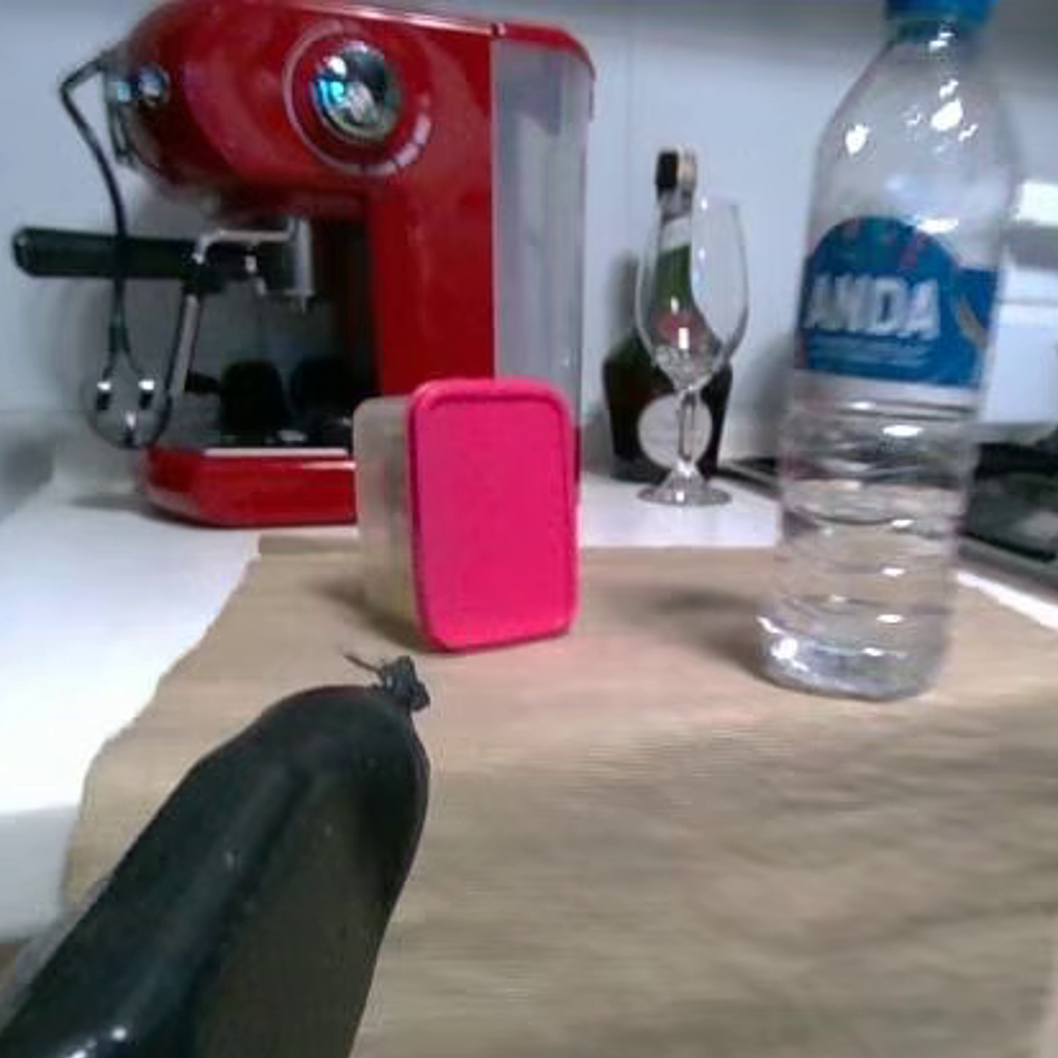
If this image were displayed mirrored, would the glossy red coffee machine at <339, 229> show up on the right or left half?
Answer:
right
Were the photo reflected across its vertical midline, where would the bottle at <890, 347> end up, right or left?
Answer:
left
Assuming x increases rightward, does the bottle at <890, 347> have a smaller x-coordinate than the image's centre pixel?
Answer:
no
